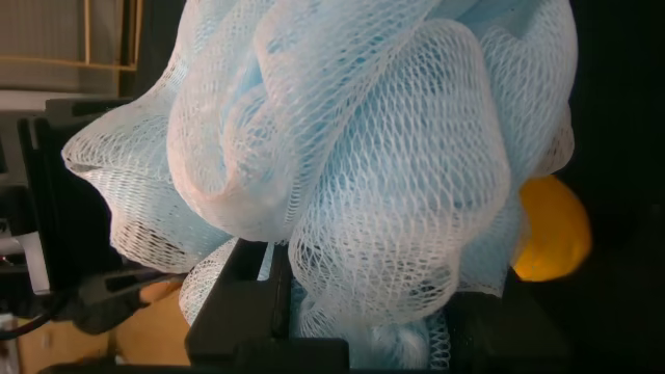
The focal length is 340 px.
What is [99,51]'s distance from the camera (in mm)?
1819

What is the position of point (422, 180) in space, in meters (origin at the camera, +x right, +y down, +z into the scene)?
(0.021, -0.002, 0.077)

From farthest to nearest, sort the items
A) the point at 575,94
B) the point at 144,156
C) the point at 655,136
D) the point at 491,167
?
the point at 575,94 → the point at 655,136 → the point at 144,156 → the point at 491,167

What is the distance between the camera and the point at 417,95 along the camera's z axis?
7.5 cm

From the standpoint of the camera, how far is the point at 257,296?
0.288 feet

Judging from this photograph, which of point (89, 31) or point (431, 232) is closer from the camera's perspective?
point (431, 232)

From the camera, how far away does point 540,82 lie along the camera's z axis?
0.265 feet

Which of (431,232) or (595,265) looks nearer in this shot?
(431,232)

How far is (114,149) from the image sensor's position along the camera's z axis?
103mm

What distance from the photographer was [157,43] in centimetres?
52.2

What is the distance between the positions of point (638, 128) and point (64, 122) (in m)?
0.342

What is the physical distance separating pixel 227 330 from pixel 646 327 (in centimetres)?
25.6

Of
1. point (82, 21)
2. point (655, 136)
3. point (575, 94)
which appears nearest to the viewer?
point (655, 136)

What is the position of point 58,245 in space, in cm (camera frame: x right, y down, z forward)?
(-16.9, 3.4, 20.8)

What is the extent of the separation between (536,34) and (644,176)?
178 millimetres

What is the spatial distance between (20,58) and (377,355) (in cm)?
228.0

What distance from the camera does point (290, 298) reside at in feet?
0.304

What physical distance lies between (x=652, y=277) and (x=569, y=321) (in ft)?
0.183

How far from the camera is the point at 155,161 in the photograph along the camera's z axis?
4.05 inches

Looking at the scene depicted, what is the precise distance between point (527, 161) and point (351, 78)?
0.049 meters

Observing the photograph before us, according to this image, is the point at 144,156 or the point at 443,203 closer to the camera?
the point at 443,203

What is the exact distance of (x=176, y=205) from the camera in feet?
0.345

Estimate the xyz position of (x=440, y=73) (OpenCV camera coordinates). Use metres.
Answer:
(0.025, -0.026, 0.075)
